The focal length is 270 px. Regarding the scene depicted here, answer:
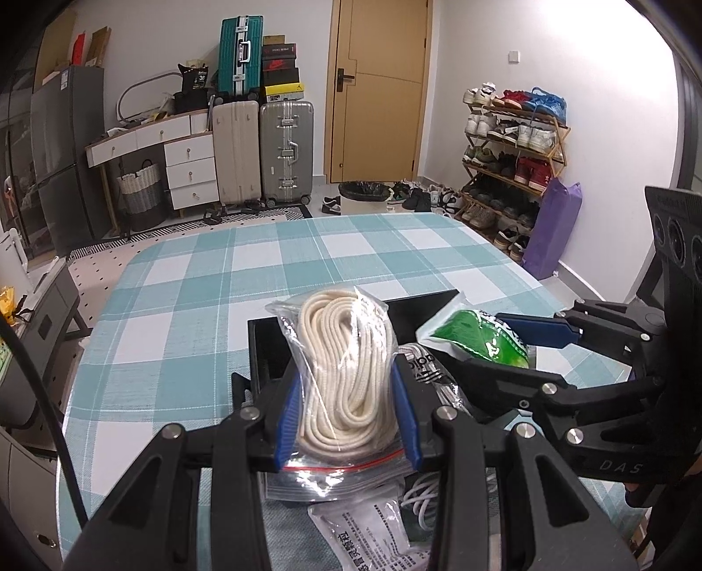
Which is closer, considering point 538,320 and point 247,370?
point 538,320

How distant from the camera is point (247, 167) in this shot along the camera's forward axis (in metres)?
1.525

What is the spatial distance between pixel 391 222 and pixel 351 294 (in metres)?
0.434

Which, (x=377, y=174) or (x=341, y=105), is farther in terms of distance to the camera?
(x=377, y=174)

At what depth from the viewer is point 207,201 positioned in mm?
1587

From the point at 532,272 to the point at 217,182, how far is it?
1.997 meters

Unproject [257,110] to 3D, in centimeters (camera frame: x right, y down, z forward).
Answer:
(-56.8, -112.1, 131.5)

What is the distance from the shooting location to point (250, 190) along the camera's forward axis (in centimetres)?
163.4

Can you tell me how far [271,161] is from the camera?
1.550m

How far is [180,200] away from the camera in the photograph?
1509 millimetres

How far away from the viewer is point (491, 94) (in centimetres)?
115.0

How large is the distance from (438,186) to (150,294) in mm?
2361

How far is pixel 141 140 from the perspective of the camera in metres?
1.128

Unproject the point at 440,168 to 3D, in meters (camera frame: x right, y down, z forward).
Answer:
(0.821, -1.119, 2.153)

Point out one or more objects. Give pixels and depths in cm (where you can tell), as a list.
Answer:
- teal checked tablecloth (184, 308): 29.6 cm
- black box (267, 347): 19.6 cm
- white sachet (377, 536)
- clear packet (423, 367)
- silver suitcase (286, 154): 154.9 cm
- shoe box (281, 66): 124.7 cm

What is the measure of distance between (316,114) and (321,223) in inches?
73.47

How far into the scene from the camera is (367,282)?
363 millimetres

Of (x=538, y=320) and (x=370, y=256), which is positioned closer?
(x=538, y=320)
